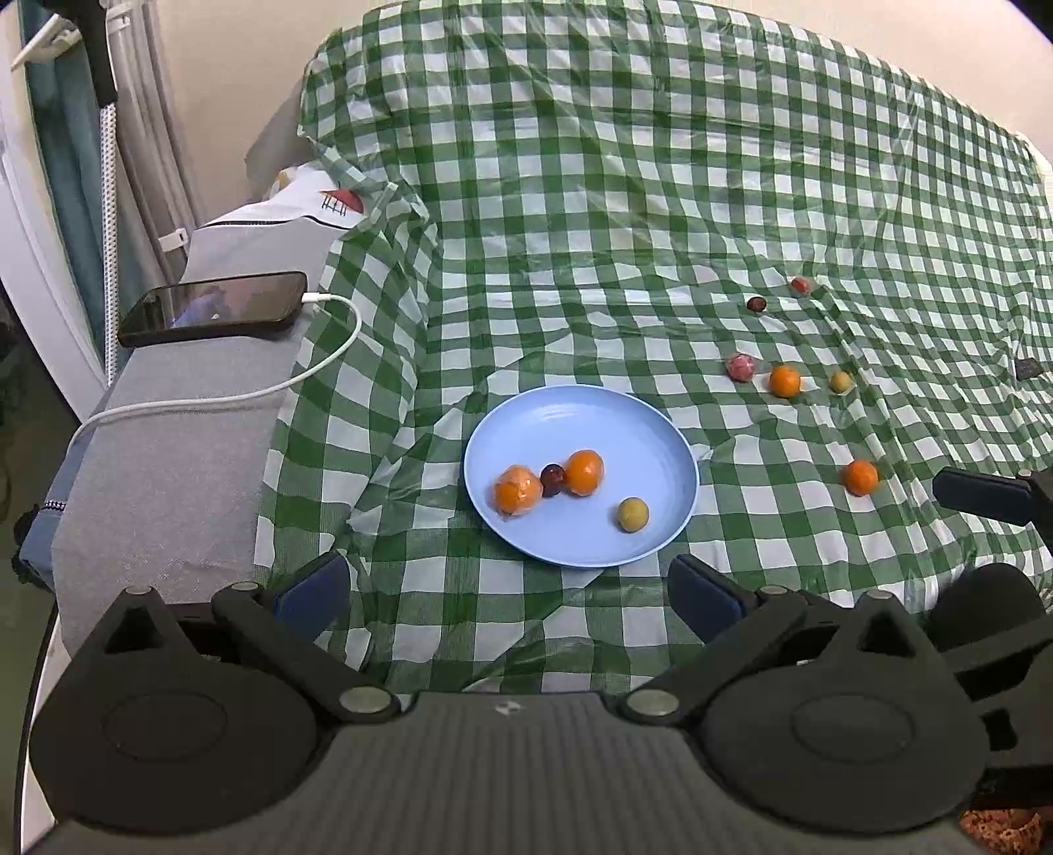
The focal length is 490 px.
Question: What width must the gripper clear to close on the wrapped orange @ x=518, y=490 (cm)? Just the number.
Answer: 4.2

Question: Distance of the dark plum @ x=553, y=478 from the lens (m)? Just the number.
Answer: 0.397

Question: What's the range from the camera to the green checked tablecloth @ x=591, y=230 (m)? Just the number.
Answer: 0.662

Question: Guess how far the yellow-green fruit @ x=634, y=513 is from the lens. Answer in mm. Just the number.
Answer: 380

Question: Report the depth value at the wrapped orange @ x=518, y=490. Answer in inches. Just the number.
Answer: 15.0

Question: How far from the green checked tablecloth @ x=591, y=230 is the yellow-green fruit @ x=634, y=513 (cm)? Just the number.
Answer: 46.0

